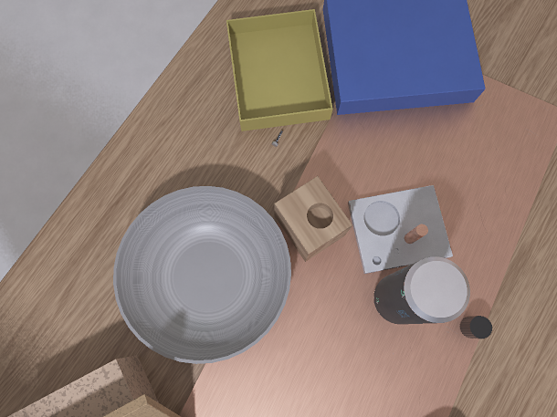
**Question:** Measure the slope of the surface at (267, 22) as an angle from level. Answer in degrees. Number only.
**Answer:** 90

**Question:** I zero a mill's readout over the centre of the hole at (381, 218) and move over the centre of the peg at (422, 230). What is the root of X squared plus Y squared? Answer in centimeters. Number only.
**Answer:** 4

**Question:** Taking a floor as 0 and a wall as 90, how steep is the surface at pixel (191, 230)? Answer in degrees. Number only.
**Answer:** 31

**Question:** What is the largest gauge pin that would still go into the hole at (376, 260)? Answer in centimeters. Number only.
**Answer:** 1

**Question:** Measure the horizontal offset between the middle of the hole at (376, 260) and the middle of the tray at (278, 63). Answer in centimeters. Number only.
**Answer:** 24

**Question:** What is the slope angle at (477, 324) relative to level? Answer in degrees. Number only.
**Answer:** 1

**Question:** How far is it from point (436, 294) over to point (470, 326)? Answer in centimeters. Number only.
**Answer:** 13

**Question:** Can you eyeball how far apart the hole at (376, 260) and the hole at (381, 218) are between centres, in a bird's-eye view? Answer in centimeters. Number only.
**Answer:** 5

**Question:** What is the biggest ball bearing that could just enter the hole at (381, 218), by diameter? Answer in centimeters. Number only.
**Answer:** 4

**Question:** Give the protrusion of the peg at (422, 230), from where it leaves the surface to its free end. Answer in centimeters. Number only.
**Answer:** 5

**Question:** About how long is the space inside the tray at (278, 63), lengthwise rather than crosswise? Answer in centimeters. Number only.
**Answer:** 12

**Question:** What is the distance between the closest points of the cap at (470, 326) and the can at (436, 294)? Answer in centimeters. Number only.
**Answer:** 4

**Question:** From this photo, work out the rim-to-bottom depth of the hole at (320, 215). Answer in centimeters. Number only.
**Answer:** 2

